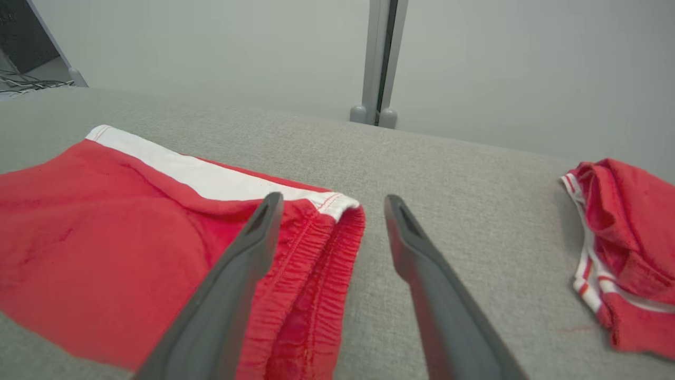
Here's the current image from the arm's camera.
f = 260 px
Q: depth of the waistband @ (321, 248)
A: 0.134 m.
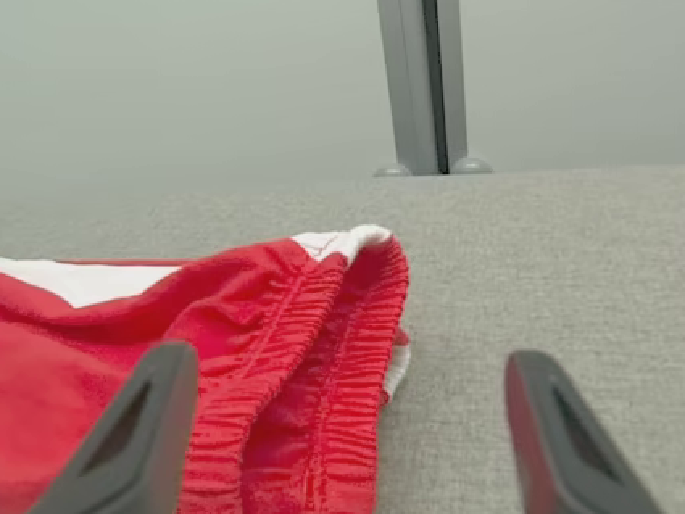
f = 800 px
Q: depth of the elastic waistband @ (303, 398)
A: 0.204 m.
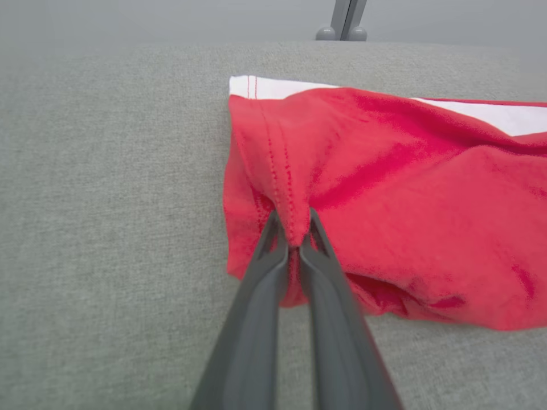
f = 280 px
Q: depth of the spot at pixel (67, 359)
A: 0.119 m.
